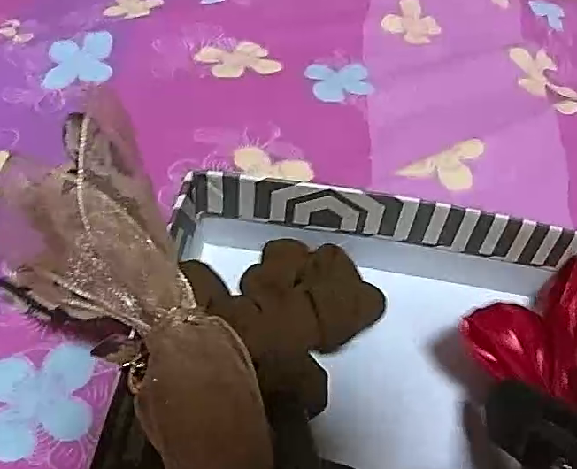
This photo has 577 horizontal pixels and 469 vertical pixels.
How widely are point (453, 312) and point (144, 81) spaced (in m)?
0.185

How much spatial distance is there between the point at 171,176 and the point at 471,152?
134mm

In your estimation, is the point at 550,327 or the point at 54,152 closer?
the point at 550,327

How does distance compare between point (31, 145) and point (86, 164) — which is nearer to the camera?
point (86, 164)

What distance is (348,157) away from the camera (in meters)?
0.237

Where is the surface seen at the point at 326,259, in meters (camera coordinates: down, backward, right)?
(0.008, -0.175, 0.012)

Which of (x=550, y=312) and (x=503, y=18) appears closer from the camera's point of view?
(x=550, y=312)

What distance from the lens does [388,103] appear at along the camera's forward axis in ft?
0.871

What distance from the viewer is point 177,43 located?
0.289 meters

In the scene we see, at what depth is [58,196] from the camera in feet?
0.382

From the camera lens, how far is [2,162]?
8.63 inches

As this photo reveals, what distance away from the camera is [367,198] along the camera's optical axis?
0.170 m

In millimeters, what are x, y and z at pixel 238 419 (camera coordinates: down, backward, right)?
(35, -100, -9)

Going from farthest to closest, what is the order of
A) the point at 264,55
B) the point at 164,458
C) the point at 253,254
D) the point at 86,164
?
the point at 264,55, the point at 253,254, the point at 86,164, the point at 164,458

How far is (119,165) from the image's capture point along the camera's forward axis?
120 mm

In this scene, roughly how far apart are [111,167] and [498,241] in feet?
0.410

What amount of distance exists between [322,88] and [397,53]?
2.47 inches

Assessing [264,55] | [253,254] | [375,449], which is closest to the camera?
[375,449]

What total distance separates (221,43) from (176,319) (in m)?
0.222

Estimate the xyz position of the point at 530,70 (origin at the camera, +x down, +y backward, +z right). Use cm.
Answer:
(-10.1, -29.8, 14.8)

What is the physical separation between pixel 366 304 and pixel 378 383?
26 mm

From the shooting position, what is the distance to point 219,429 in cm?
9.8

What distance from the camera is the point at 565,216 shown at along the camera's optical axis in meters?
0.222
